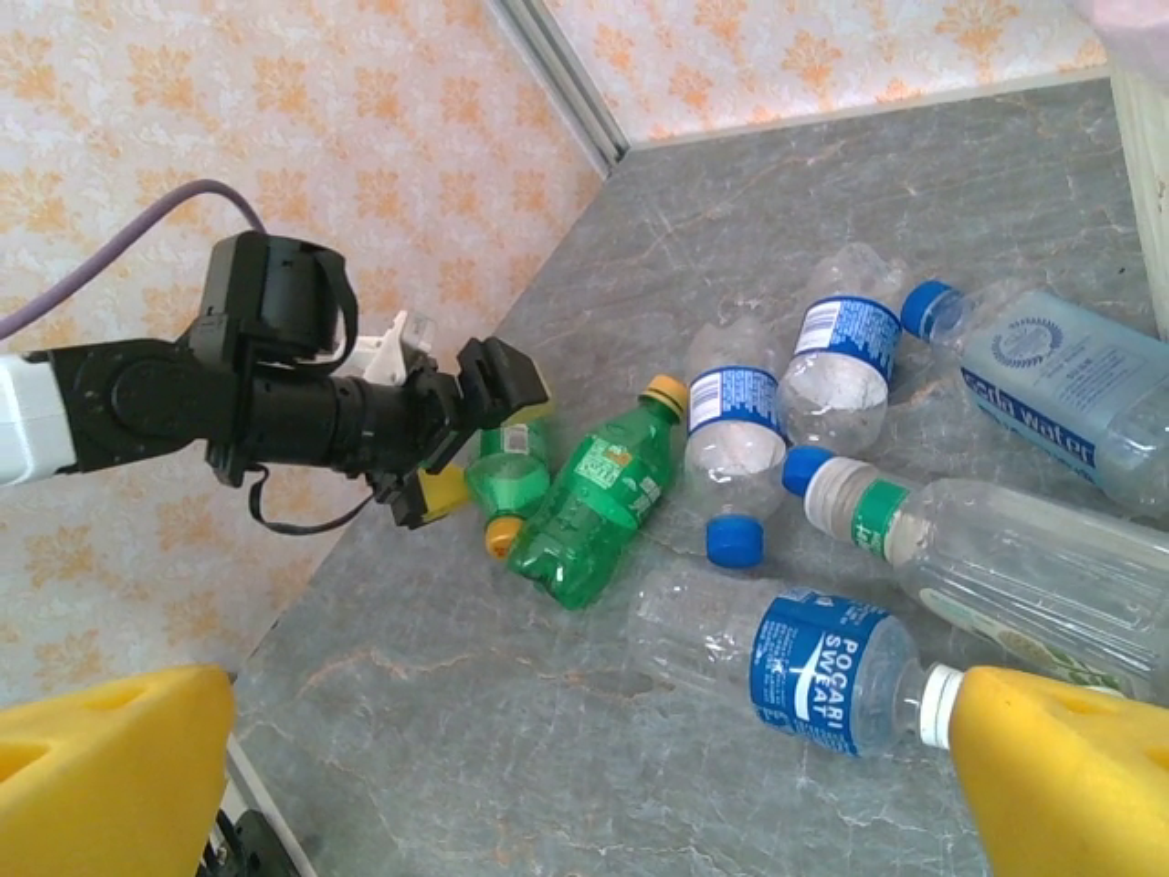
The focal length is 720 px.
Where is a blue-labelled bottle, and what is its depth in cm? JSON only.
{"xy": [822, 667], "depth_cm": 28.5}
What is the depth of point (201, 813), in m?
0.09
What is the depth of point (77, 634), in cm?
60.0
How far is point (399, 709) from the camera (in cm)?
49.0
